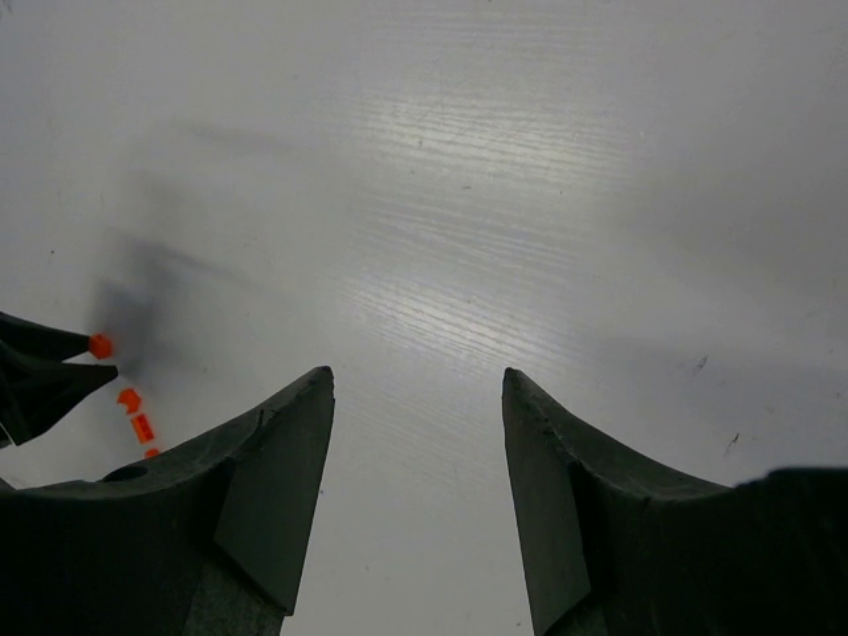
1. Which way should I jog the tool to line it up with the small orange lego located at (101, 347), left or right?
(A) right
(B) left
B
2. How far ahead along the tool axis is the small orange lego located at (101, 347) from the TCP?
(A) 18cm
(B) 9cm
A
